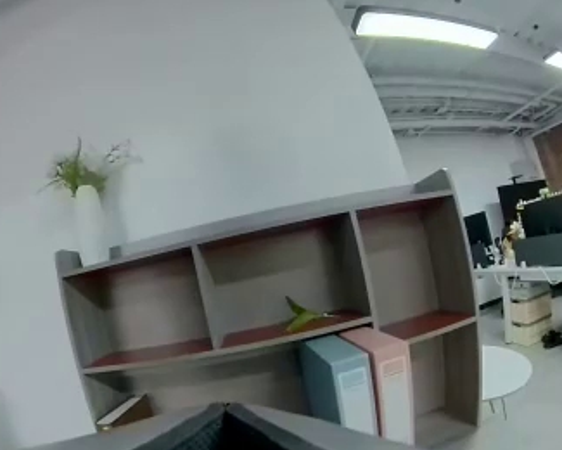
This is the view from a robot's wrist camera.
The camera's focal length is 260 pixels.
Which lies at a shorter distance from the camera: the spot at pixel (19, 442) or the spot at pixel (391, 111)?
spot at pixel (19, 442)
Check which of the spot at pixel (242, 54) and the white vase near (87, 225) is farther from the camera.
spot at pixel (242, 54)
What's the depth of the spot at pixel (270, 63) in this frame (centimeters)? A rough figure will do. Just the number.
72
